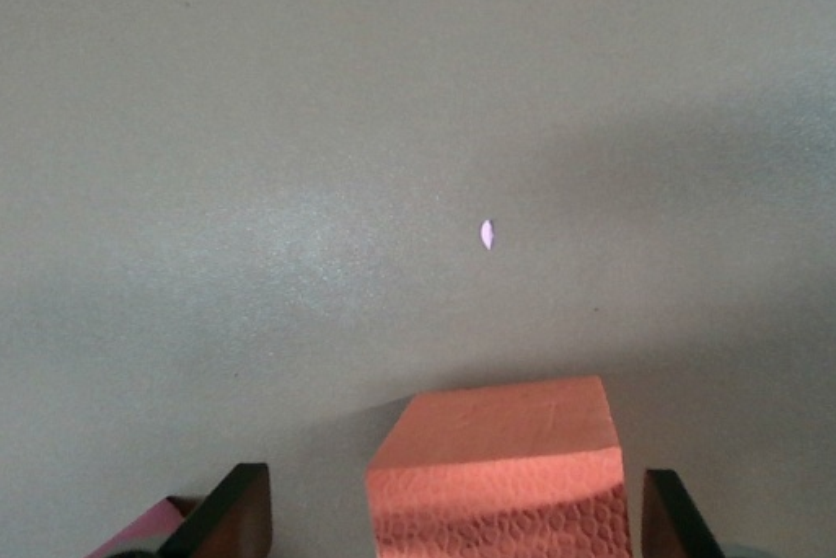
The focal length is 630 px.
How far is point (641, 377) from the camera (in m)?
0.200
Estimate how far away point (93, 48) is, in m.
0.208
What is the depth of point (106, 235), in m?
0.213
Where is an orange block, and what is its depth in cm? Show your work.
Pixel: (497, 495)
Edges: (375, 535), (625, 507)
Size in the image = √((625 − 375)² + (535 − 507)²) = 252 px
Actual size ≈ 5.8 cm
Distance = focal length × actual size / size in the image = 630 × 5.8 / 252 = 14.5 cm
